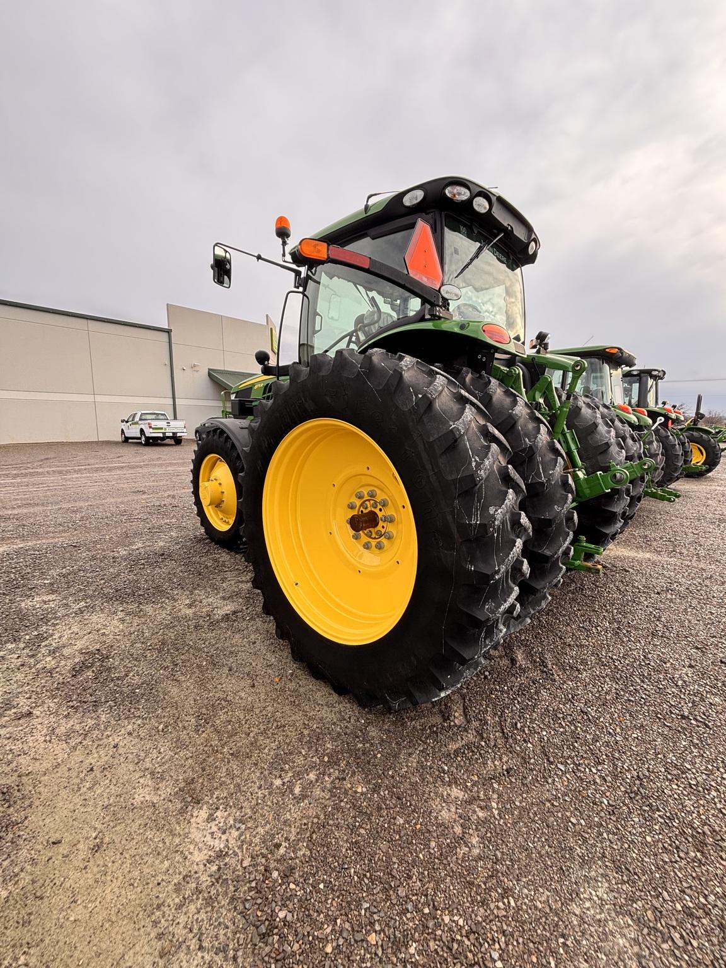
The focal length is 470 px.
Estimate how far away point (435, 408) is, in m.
2.202
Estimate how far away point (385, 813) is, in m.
2.068
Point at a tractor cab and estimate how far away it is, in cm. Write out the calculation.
Location: (413, 265)
Endpoints: (306, 295), (536, 254)
Size in pixels = √((536 − 306)² + (295 − 254)²) = 234 px
Actual size ≈ 168.7 cm
Depth = focal length × actual size / size in pixels = 470 × 168.7 / 234 = 338.8 cm
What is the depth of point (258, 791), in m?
2.146
